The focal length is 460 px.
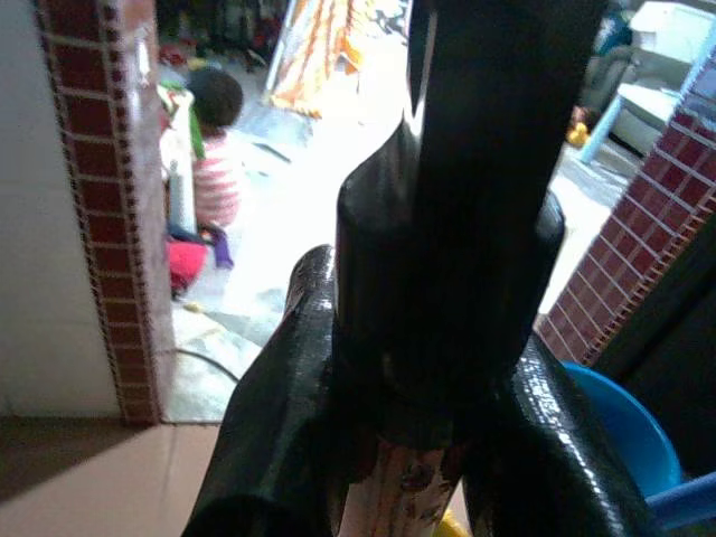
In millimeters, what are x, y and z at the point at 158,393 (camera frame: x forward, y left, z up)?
(834, 370, -234)

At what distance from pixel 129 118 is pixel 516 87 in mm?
557

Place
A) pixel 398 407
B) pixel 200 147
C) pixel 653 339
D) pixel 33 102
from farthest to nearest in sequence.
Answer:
pixel 200 147 > pixel 653 339 > pixel 33 102 > pixel 398 407

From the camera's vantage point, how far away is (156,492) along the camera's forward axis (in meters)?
0.79

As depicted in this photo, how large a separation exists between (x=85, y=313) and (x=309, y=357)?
2.469 ft

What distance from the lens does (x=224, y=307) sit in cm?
114.8

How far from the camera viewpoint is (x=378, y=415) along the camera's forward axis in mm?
63

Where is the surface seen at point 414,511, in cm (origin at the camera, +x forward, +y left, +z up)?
(7.8, -0.9, -4.2)

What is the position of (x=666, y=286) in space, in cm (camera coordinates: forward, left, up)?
(84.5, -56.7, -4.0)

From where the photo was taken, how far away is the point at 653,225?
84.4 cm

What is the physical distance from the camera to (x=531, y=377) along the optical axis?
0.209ft

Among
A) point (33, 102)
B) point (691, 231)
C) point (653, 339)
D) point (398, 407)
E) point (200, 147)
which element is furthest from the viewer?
point (200, 147)

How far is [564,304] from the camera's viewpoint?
1060 mm

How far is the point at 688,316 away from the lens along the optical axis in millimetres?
882

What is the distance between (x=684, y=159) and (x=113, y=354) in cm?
102.7

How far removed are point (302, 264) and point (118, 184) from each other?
1.812ft

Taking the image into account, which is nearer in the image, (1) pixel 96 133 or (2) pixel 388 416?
(2) pixel 388 416

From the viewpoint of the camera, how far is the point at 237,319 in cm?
112.4

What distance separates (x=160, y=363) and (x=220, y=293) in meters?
0.38

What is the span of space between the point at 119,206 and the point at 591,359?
3.060 ft

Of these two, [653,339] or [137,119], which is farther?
[653,339]

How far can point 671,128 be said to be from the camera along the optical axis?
2.735ft

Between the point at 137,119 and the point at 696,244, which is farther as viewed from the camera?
the point at 696,244
